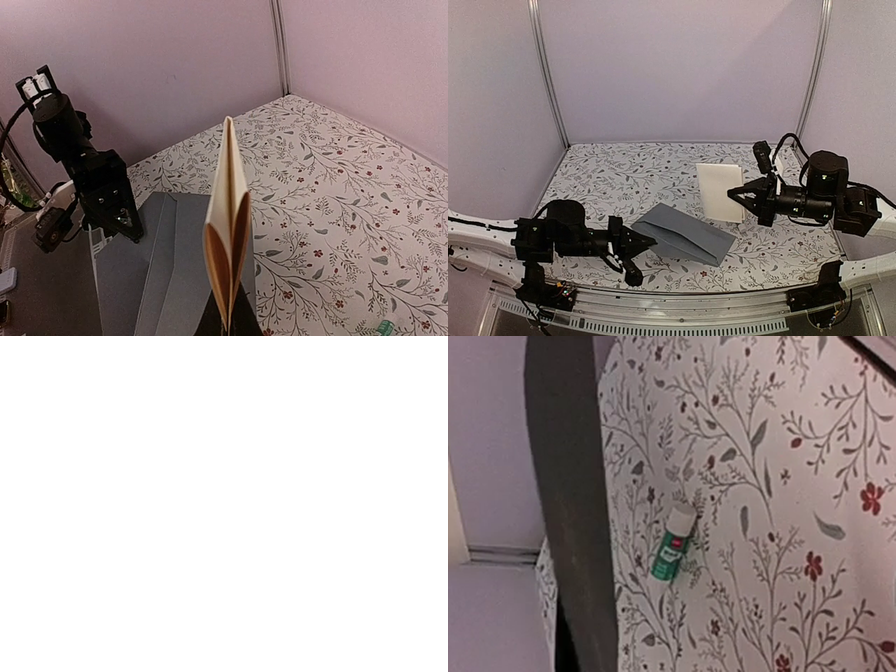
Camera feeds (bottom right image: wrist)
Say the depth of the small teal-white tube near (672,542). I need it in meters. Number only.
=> 0.444
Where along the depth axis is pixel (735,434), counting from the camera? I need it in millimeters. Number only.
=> 403
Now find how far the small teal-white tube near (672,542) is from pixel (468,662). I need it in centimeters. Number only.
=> 54.5
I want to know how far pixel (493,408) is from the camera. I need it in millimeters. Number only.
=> 743
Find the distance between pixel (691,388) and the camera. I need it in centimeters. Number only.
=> 46.9
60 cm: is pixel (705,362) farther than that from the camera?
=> no
